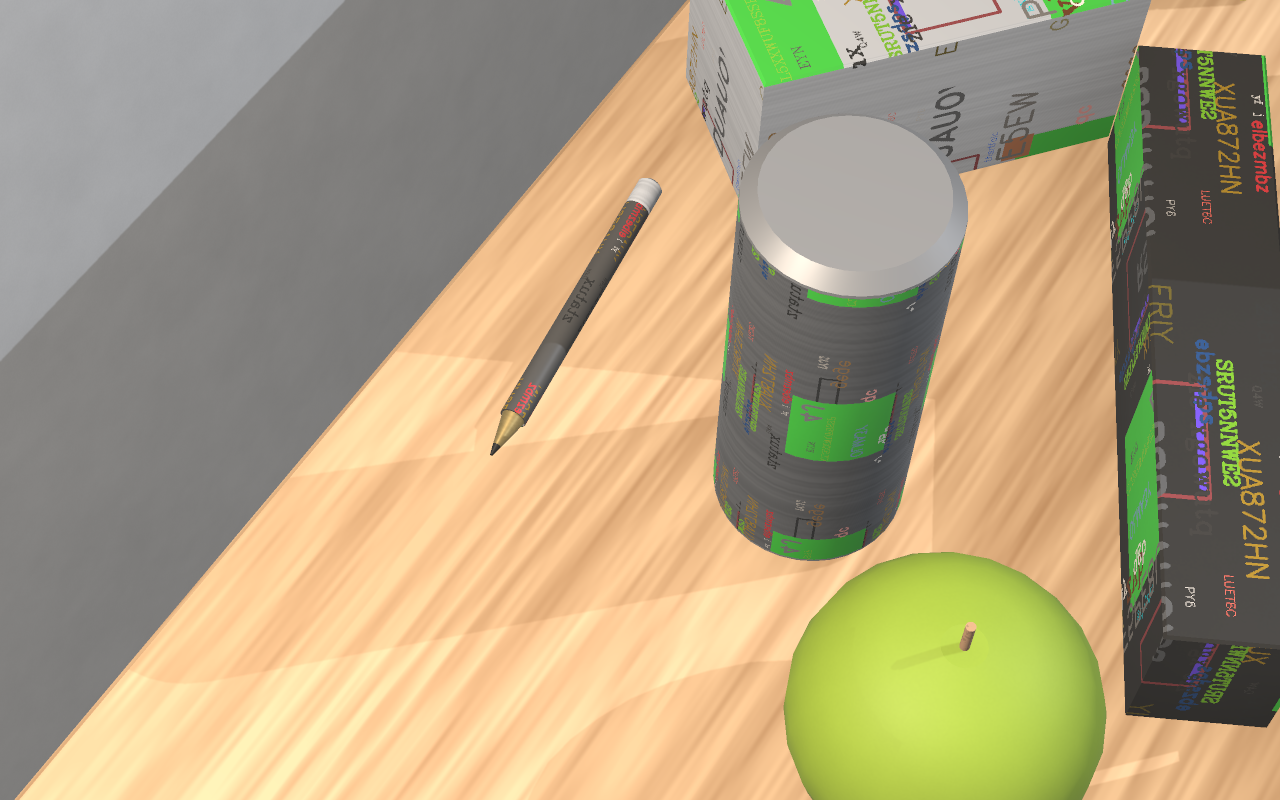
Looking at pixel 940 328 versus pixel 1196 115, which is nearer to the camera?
pixel 940 328

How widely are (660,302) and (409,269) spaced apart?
690 mm

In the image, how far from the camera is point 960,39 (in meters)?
0.619

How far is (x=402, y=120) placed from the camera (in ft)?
3.984

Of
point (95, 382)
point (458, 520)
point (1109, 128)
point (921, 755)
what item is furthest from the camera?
point (95, 382)

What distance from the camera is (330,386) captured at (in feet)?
4.269

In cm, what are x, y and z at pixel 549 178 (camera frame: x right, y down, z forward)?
(-2.8, -6.8, 67.2)

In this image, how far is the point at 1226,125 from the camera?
627mm

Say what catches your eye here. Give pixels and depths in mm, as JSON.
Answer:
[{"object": "pen", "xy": [576, 311], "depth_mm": 636}]

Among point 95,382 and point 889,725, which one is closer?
point 889,725

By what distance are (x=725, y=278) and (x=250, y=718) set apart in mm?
192

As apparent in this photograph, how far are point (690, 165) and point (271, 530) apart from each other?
0.175m

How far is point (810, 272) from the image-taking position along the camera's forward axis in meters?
0.492

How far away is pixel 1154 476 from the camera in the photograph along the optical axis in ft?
1.863

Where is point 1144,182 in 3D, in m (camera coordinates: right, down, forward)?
(0.142, -0.061, 0.616)

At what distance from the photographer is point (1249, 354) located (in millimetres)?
585

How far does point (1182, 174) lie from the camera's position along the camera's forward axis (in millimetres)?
617

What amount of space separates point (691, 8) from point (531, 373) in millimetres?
127
